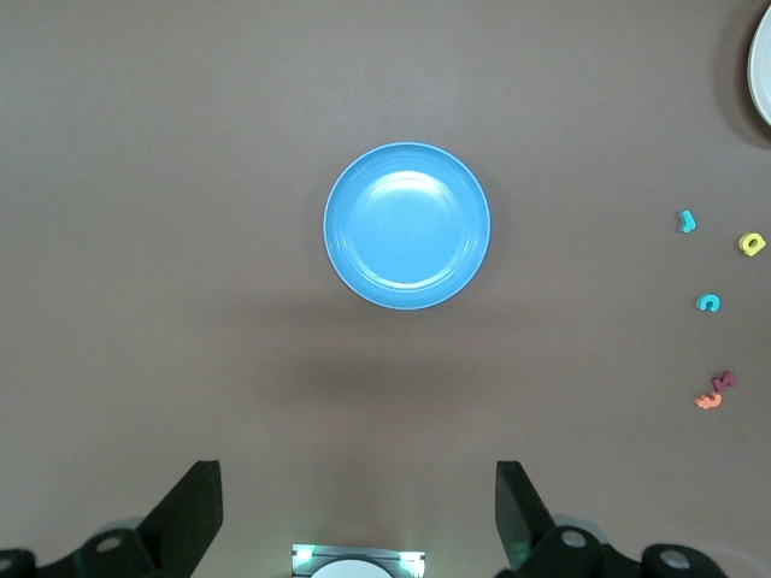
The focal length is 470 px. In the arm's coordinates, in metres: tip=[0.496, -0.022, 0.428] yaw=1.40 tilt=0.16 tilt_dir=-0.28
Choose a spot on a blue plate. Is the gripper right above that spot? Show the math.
Blue plate: pixel (407, 213)
Where the gripper would land: (386, 260)
Offset right in the image ~ 0.027 m
Offset up in the image ~ 0.055 m
Image right, in the arm's axes = (cos(yaw), sin(yaw)) = (cos(1.40), sin(1.40)) = (0.170, 0.985)
Image up, in the arm's axes = (-sin(yaw), cos(yaw)) = (-0.985, 0.170)
Move = offset right * image right + offset up * image up = 0.027 * (0.170, 0.985) + 0.055 * (-0.985, 0.170) = (-0.050, 0.036) m
Target = tip + move = (0.496, -0.022) + (-0.050, 0.036) = (0.446, 0.014) m
Distance to move = sqrt((-0.050)**2 + 0.036**2) = 0.062 m
Lined up (within 0.02 m)? 0.062 >= 0.02, so no
